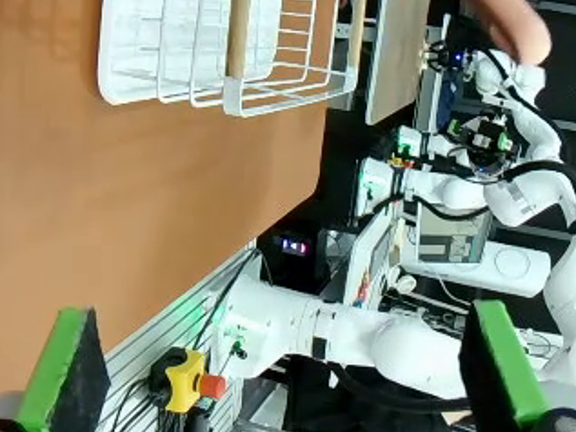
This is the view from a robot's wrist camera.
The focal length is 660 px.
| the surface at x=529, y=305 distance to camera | 5.10 metres |
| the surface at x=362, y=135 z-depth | 2.31 metres |
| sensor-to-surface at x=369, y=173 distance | 2.26 metres |
